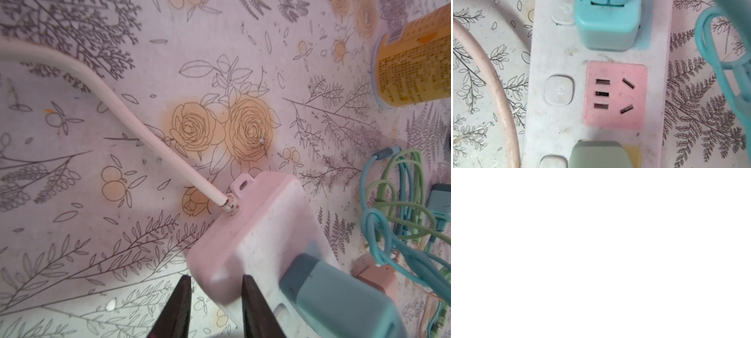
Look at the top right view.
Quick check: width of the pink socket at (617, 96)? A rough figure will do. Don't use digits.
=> three centimetres
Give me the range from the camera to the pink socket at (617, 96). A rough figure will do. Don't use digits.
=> fourteen centimetres
